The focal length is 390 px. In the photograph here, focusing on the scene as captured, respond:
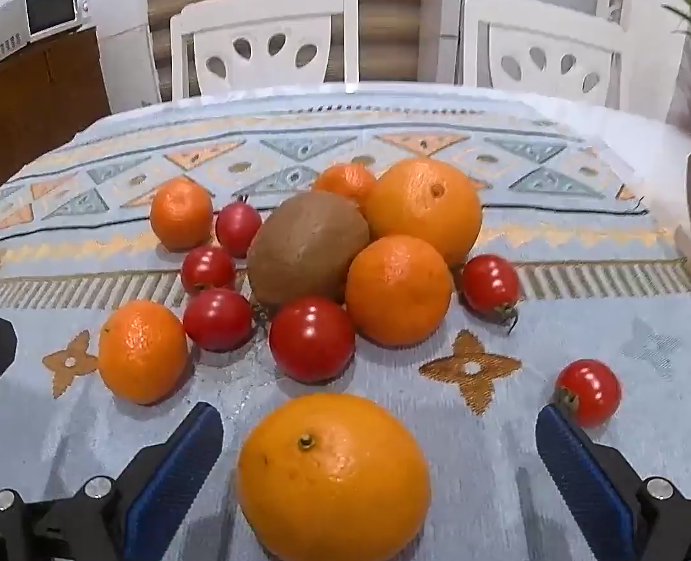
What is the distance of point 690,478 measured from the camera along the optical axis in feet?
0.32

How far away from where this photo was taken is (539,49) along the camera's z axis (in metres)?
0.58

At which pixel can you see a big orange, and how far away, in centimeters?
(333, 480), 8.4 centimeters

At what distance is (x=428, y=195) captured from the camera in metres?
0.17

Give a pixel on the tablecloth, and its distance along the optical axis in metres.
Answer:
[598, 315], 0.171 metres

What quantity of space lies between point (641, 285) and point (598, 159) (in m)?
0.18

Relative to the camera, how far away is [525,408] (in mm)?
139

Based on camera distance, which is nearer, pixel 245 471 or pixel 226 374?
pixel 245 471

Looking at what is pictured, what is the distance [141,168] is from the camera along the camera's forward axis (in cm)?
32.3

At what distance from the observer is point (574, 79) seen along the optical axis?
58.6 centimetres

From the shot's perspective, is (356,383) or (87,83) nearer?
(356,383)

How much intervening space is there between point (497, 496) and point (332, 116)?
35.3 cm

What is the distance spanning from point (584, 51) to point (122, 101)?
2015mm

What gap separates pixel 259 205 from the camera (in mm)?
259

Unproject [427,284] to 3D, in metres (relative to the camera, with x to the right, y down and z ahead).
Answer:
(0.032, 0.002, 0.150)

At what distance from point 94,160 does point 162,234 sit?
0.826 ft

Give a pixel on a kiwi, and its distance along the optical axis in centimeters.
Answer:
[307, 255], 15.9 centimeters

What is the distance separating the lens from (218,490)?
0.12 meters

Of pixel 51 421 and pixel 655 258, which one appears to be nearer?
pixel 51 421

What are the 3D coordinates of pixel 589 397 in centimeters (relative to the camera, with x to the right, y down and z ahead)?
(8.8, 4.2, 11.8)
